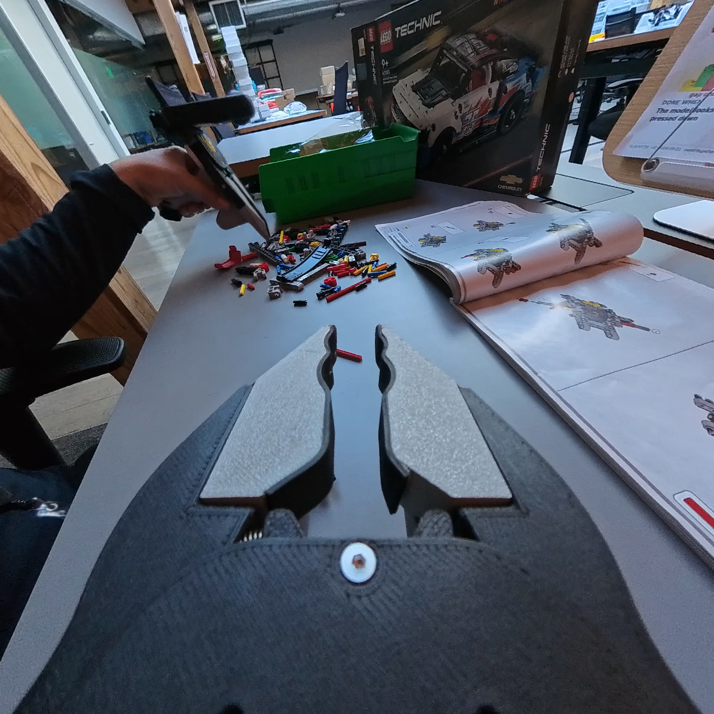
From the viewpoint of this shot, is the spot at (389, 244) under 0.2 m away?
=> no
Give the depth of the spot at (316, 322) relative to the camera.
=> I'd say 0.318 m.
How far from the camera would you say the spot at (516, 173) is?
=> The camera is 0.482 m from the spot at (516, 173).
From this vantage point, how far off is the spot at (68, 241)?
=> It's about 0.352 m away.
